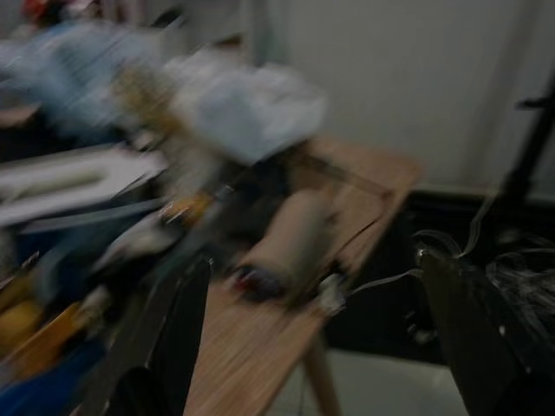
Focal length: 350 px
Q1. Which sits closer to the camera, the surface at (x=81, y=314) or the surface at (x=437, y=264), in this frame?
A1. the surface at (x=437, y=264)

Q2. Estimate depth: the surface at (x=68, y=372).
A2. ~18.9 cm

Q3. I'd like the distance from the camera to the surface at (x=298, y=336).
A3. ~21.5 cm

